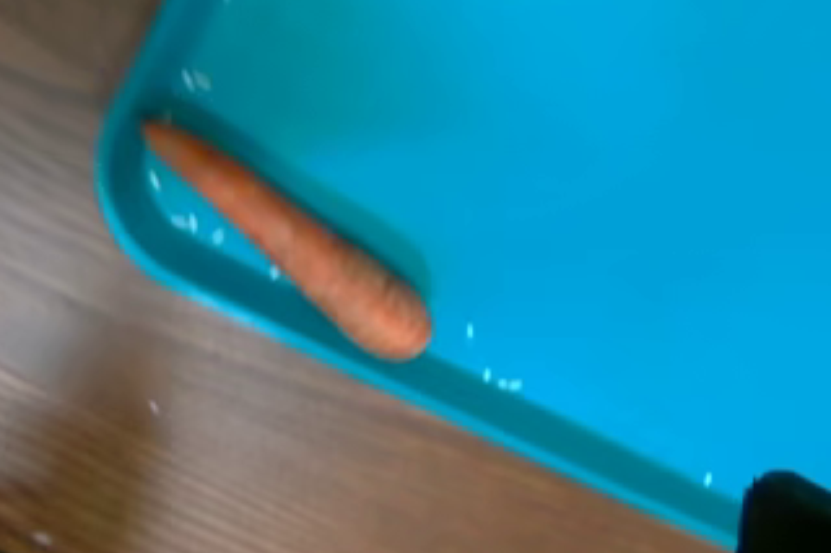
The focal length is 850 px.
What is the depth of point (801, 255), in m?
0.33
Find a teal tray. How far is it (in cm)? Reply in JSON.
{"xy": [668, 19], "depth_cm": 29.1}
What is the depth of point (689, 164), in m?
0.31
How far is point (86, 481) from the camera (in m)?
0.35
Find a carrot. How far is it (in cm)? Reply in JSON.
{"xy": [351, 289], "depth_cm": 29.3}
